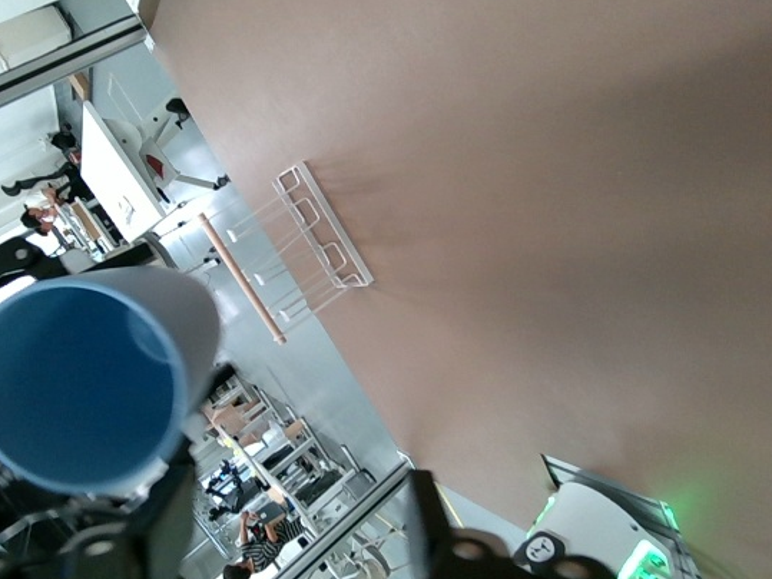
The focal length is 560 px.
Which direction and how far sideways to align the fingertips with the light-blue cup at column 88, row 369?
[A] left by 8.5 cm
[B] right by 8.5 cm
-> [A]
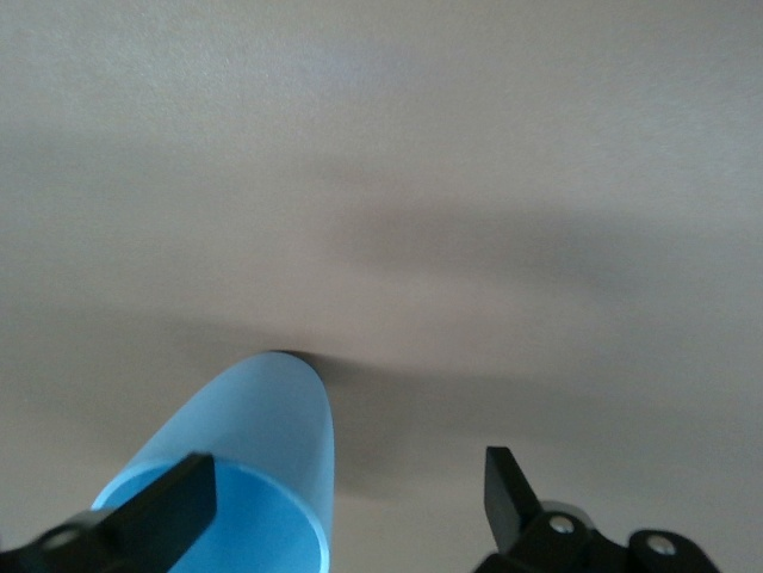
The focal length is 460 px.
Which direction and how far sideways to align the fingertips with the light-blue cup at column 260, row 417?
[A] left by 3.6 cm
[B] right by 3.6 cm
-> [A]
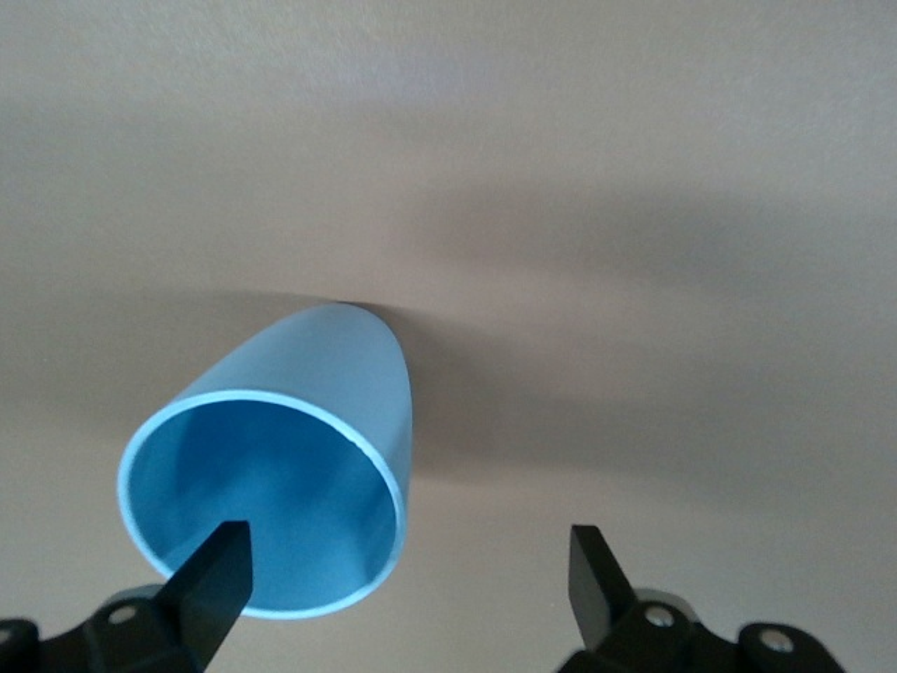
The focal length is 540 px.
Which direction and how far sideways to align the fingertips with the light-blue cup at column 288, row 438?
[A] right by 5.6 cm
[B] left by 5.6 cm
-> [B]
